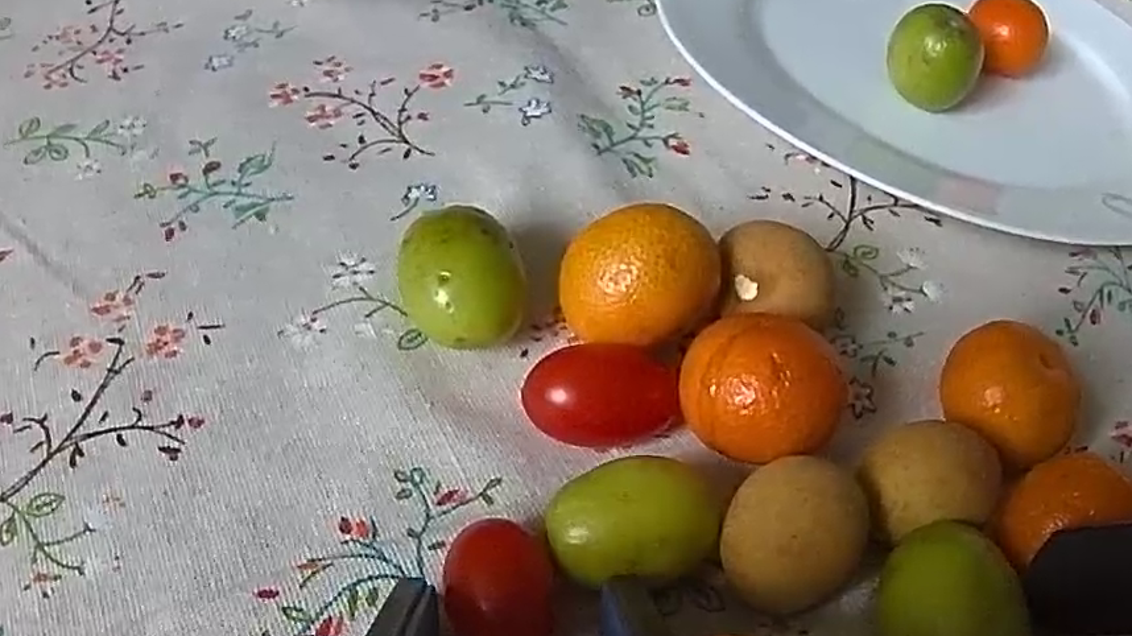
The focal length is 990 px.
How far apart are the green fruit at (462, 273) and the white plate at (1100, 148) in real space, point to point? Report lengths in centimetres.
Best guess: 22 centimetres.
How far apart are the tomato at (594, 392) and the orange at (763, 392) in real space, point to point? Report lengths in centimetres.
Best guess: 3 centimetres.
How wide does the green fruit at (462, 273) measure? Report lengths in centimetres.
Close to 3 centimetres.
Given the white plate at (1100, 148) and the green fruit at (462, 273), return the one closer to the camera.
Looks like the green fruit.
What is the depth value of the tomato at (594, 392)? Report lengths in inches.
Approximately 7 inches.
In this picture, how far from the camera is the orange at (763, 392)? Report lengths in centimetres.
Looks like 18 centimetres.
